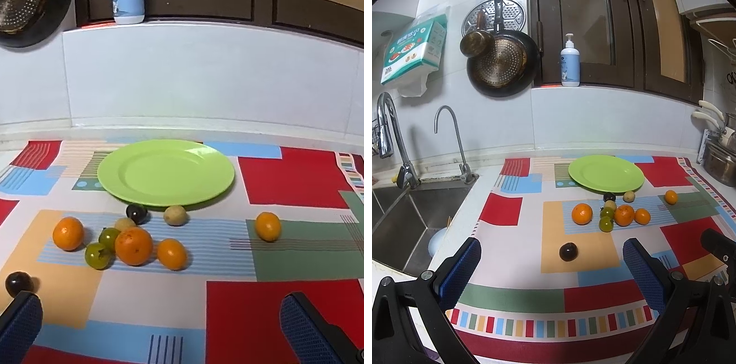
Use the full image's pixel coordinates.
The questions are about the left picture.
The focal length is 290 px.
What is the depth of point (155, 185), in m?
0.446
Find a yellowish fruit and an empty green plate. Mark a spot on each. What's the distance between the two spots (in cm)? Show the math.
Yellowish fruit: pixel (175, 215), depth ≈ 36.1 cm
Empty green plate: pixel (164, 172), depth ≈ 48.0 cm
Offset across the image ≈ 7.0 cm
Depth offset = 48.0 - 36.1 = 11.9 cm
Distance = sqrt(offset across the image^2 + depth offset^2) = sqrt(7.0^2 + 11.9^2) = 13.8 cm
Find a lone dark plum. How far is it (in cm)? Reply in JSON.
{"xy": [18, 281], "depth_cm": 26.5}
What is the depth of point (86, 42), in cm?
47.3
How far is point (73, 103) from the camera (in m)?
0.549
